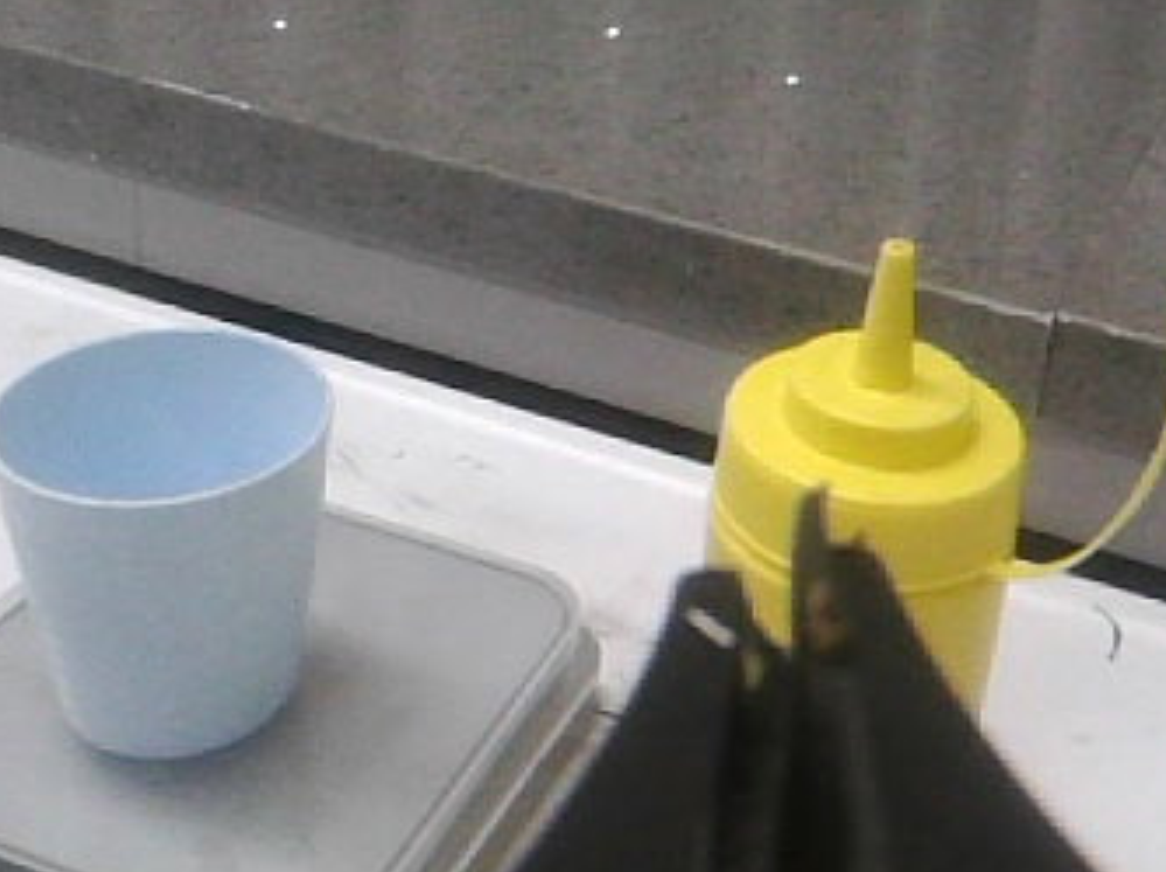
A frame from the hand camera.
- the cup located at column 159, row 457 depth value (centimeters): 42.1
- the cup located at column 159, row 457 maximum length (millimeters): 100
